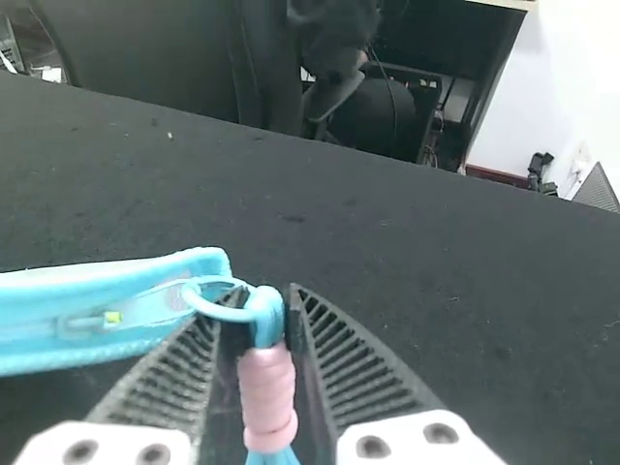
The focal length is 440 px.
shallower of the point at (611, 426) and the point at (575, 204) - the point at (611, 426)
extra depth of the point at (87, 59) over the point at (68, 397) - 35.4 cm
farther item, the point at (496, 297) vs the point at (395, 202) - the point at (395, 202)
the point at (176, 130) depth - 42.1 cm
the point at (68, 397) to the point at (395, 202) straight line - 25.8 cm
